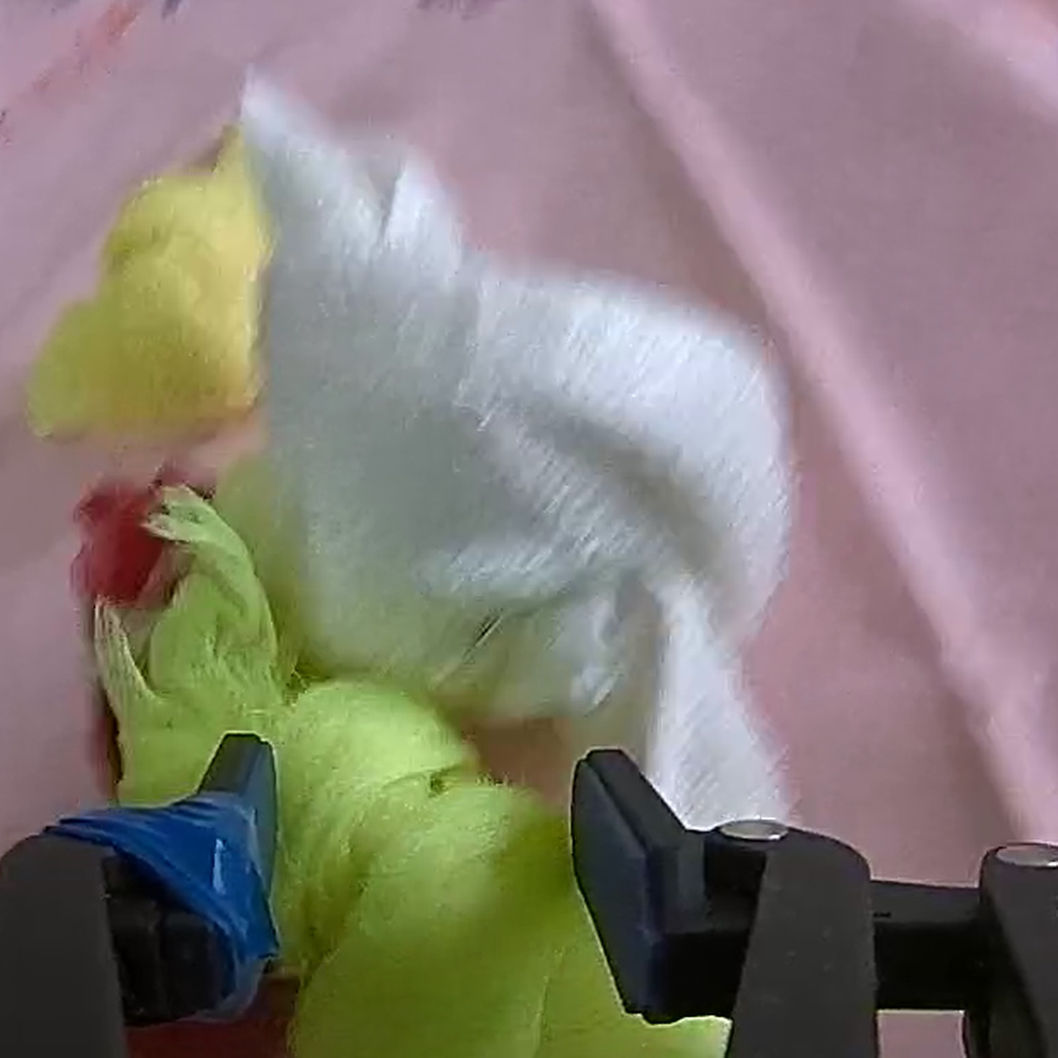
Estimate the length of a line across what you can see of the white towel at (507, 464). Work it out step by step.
Physical size ≈ 6.7 cm
Opposite edges: (395, 682), (603, 280)
Size in pixels = √((603 − 395)² + (682 − 280)²) = 453 px
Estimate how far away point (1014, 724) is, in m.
0.173
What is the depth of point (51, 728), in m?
0.255
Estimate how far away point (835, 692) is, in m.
0.190
